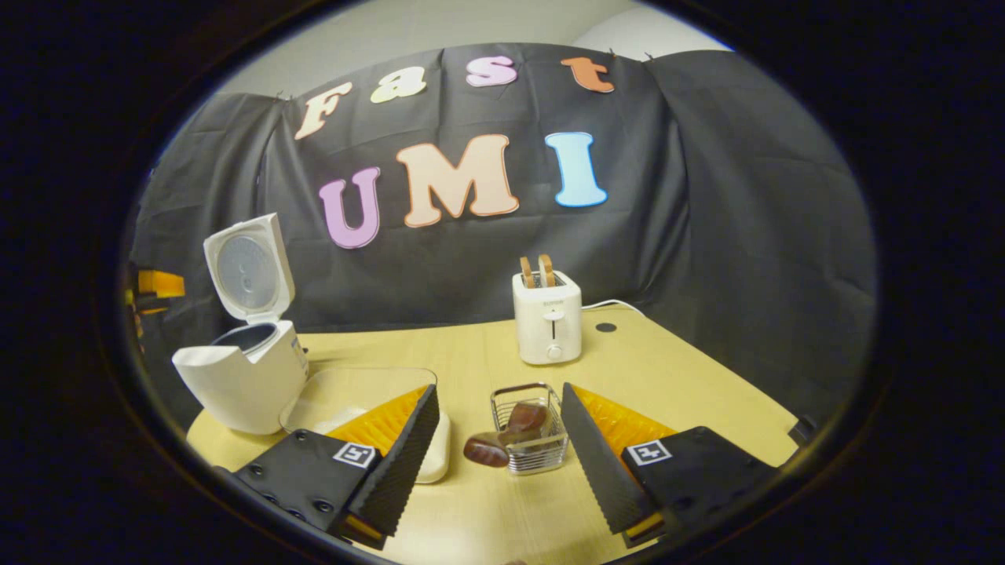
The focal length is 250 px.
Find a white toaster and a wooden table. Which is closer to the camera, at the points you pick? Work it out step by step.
White toaster: at (547, 326), depth ≈ 45.9 cm
Wooden table: at (675, 377), depth ≈ 37.3 cm
Comparison: 37.3 < 45.9
Closer to the camera: wooden table
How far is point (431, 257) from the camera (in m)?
0.752
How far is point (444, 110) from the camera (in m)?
0.656
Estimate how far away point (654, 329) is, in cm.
58.7
